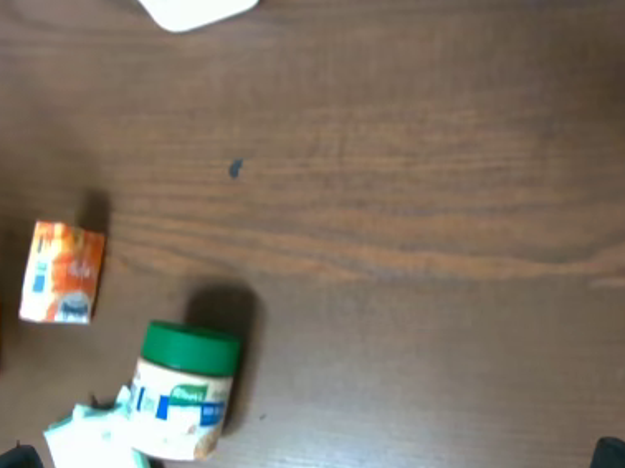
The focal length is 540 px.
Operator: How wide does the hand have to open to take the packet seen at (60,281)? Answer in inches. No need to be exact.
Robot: It measures about 2 in.
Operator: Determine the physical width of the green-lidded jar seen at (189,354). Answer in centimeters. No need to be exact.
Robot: Around 6 cm across.
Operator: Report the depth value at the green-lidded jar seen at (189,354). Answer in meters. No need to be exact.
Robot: Looks like 0.35 m.
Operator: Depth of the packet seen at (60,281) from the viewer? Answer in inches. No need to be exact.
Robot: Maybe 16 in.
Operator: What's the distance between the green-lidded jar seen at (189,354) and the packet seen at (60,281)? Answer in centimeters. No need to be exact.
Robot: My estimate is 13 cm.
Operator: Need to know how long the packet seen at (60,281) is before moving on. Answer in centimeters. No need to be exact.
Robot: About 7 cm.
